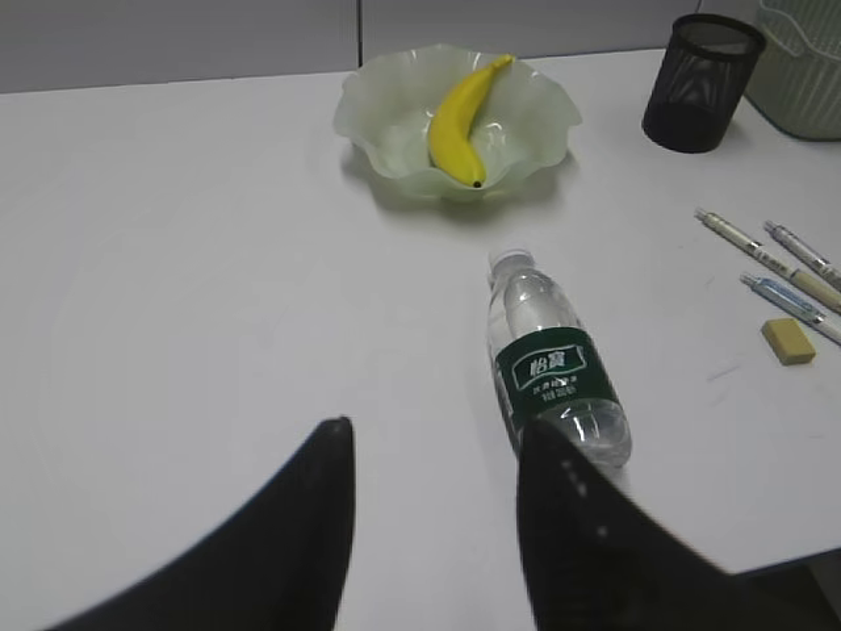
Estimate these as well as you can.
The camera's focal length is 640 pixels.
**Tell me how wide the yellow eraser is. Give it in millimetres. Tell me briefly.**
25 mm wide.

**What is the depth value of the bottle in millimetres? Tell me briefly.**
The bottle sits about 378 mm away.

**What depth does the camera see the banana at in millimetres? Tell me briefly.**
It's about 522 mm away.

